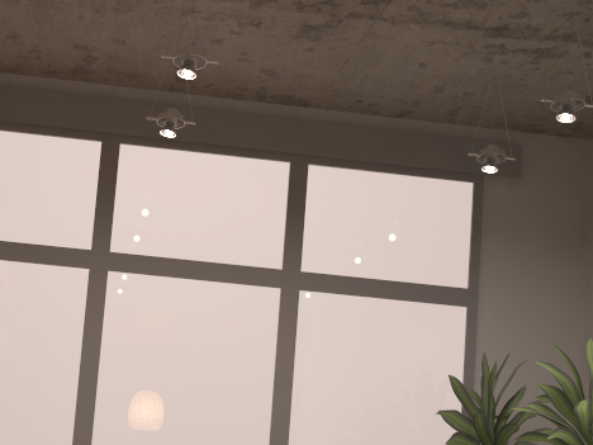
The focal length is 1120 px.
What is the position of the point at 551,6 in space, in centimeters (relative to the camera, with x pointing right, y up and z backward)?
(103, 87, -479)

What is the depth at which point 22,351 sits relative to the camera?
5.61 meters

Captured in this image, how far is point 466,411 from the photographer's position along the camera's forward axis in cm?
601

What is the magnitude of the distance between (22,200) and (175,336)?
107cm

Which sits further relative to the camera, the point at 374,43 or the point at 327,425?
the point at 327,425

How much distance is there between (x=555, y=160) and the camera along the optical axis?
642 centimetres

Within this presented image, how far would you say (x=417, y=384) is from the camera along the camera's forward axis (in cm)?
600

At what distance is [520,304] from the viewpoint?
621cm

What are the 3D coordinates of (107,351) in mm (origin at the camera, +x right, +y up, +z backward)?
(-980, -668, -5702)

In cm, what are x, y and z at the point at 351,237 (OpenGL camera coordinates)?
(29, -9, -609)

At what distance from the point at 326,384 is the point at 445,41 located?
1873mm

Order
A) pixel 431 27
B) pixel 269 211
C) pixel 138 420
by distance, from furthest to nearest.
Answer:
pixel 269 211 > pixel 138 420 > pixel 431 27

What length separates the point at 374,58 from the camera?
544 cm

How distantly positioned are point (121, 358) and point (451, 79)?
216 cm

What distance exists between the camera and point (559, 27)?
4.98 m

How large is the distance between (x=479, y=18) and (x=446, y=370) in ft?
6.53

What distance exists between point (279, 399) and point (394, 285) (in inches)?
34.7

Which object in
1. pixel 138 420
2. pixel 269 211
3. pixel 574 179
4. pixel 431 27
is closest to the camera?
pixel 431 27

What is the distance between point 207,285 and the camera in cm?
588

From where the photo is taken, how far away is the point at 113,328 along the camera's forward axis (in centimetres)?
573

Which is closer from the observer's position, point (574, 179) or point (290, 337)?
point (290, 337)

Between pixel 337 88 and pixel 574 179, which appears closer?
pixel 337 88

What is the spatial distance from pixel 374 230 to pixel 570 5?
1773mm
